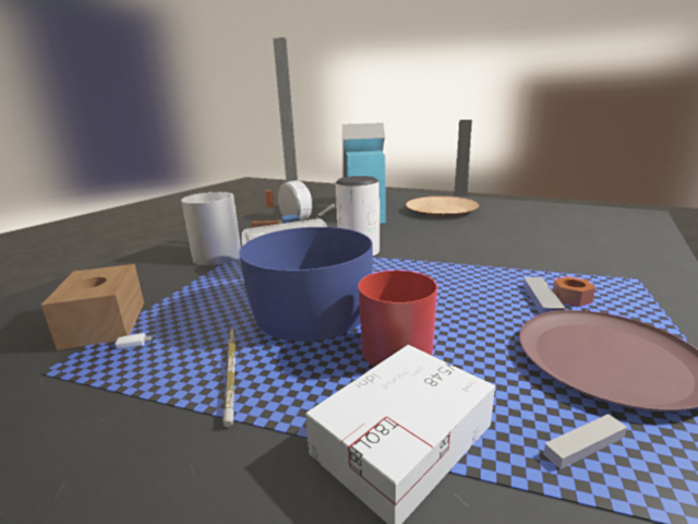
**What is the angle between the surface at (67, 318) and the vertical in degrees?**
0 deg

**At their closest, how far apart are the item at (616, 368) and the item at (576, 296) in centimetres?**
3.2 cm

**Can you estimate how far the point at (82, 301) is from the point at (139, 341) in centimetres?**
6.8 cm

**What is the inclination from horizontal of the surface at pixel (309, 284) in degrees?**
89 deg

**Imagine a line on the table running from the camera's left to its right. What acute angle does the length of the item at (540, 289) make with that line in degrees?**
82 deg

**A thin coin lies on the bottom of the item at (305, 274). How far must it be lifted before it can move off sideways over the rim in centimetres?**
7.7 cm

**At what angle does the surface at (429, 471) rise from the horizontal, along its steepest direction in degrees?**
90 deg

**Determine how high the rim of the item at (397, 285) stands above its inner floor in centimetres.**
6.8 cm

